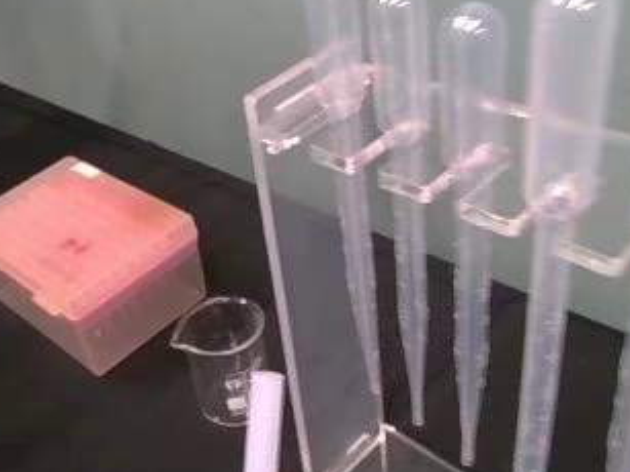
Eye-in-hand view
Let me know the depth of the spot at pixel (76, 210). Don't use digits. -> seventeen inches
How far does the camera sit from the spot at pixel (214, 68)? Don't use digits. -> thirty-seven inches
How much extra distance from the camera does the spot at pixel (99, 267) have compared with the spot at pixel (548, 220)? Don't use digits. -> eight inches
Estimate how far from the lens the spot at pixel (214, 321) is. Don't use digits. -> fifteen inches
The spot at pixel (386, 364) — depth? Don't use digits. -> sixteen inches
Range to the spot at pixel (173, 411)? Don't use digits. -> fifteen inches
